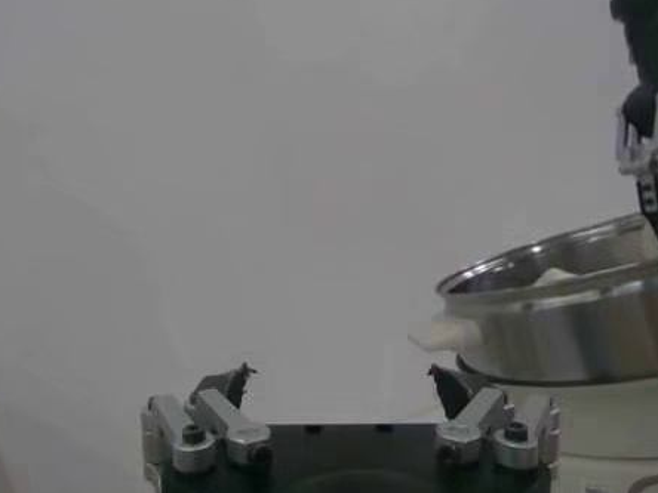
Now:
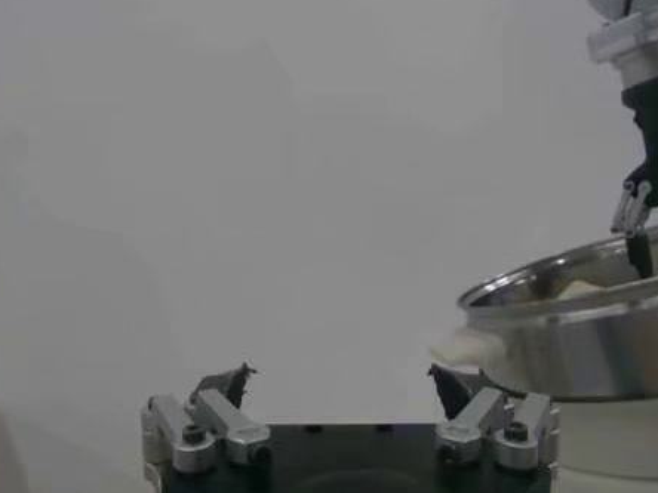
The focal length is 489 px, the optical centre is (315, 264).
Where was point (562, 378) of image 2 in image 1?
[536, 362]
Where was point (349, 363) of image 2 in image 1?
[329, 349]
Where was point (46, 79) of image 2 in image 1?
[21, 59]
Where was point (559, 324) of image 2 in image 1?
[534, 311]
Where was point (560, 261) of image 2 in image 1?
[536, 249]
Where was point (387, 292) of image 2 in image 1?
[368, 279]
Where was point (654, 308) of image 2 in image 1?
[624, 295]
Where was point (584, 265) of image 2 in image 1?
[559, 253]
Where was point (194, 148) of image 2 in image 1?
[175, 133]
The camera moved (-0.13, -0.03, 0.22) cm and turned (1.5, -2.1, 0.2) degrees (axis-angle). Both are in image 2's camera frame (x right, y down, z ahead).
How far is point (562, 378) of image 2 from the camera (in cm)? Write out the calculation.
Match in image 1: (536, 362)
Lens distortion: small
Without the rotation = (536, 362) rotated by (-1.5, 2.1, -0.2) degrees = (560, 376)
Parallax in x = 560 - 562 = -2 px, too small to triangulate
Estimated depth ~ 32.2 cm
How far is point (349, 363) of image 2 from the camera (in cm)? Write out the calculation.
Match in image 1: (329, 349)
Lens distortion: small
Without the rotation = (329, 349) rotated by (-1.5, 2.1, -0.2) degrees = (347, 362)
Parallax in x = 347 - 349 = -2 px, too small to triangulate
Estimated depth ~ 71.7 cm
